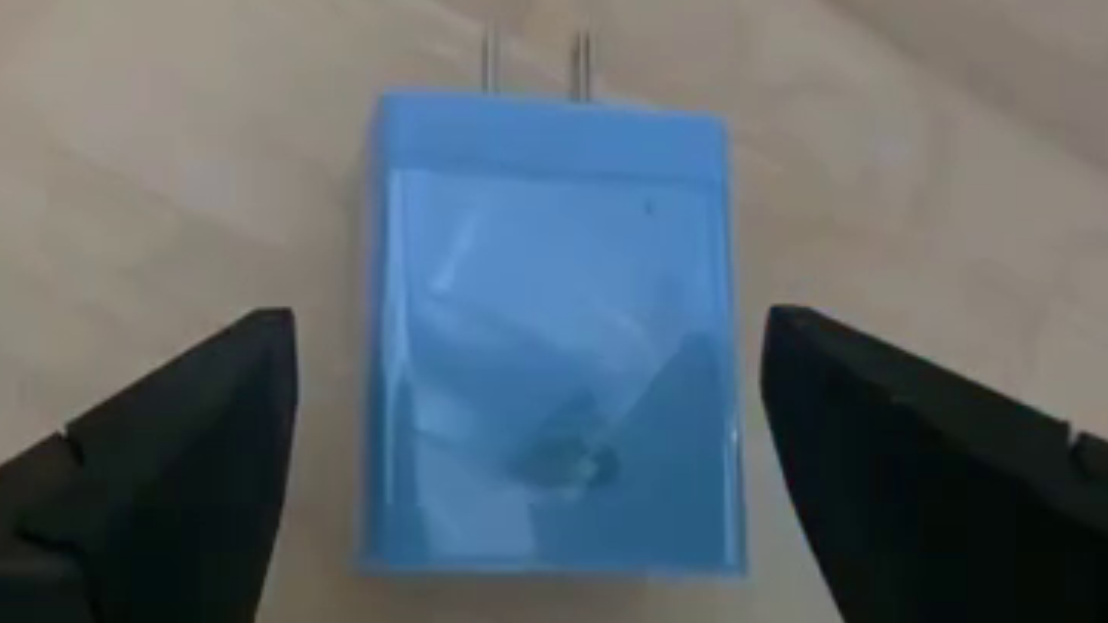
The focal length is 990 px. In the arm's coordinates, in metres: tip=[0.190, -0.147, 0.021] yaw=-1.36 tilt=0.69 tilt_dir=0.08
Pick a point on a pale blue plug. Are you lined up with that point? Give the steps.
Pale blue plug: pixel (550, 332)
Going straight down, the gripper lands at: (518, 349)
Gap right in the picture ≈ 0.004 m
Gap up in the picture ≈ 0.002 m
Picture right, in the arm's axes = (cos(yaw), sin(yaw)) = (cos(-1.36), sin(-1.36)) = (0.209, -0.978)
Picture up, in the arm's axes = (-sin(yaw), cos(yaw)) = (0.978, 0.209)
Move = gap right × picture right + gap up × picture up = 0.004 × (0.209, -0.978) + 0.002 × (0.978, 0.209) = (0.003, -0.003) m
New position = tip + move = (0.190, -0.147) + (0.003, -0.003) = (0.193, -0.150) m
Length of the move = √(0.003² + (-0.003)²) = 0.004 m
Lined up (within 0.02 m)? 0.004 < 0.02, so yes
